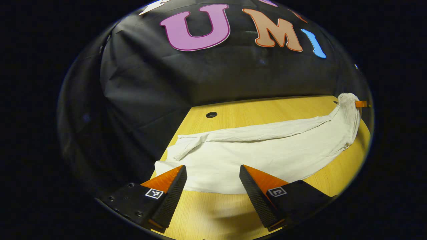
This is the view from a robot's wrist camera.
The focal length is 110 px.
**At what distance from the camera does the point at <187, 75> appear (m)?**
0.416

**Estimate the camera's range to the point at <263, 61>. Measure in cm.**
36.1

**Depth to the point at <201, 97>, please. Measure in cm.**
51.7

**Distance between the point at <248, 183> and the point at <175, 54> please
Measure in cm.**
50.2

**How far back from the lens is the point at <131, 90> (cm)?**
40.2

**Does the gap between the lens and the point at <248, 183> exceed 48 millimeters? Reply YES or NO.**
YES

